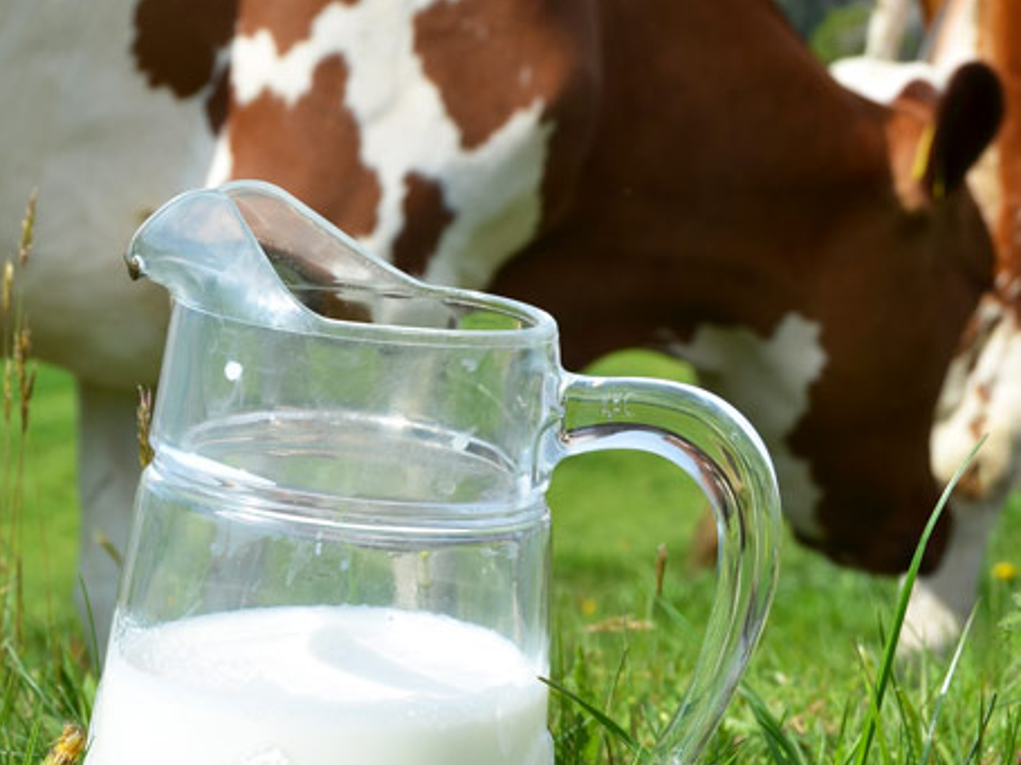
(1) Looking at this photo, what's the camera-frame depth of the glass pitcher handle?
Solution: 70.9 centimetres.
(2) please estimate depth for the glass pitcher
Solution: 70.4 centimetres.
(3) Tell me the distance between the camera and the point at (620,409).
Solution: 70.0 centimetres.
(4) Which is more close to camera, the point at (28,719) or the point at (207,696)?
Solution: The point at (207,696).
